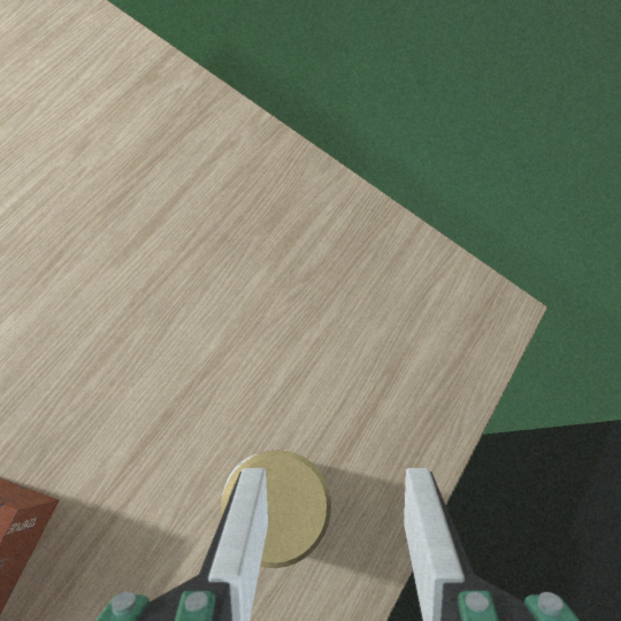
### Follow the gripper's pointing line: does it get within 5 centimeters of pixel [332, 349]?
No

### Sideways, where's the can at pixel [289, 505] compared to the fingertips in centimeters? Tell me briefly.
About 3.0 centimeters left, I think.

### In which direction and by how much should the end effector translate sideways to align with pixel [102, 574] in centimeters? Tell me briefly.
18.3 centimeters left, approximately.

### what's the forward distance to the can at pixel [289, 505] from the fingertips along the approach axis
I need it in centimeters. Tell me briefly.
Around 15.2 centimeters forward.

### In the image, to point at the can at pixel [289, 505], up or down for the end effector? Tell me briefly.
The gripper should go down.

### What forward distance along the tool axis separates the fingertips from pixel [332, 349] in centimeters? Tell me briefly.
Roughly 32.2 centimeters.

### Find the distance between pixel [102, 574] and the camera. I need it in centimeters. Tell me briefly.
About 39.5 centimeters.

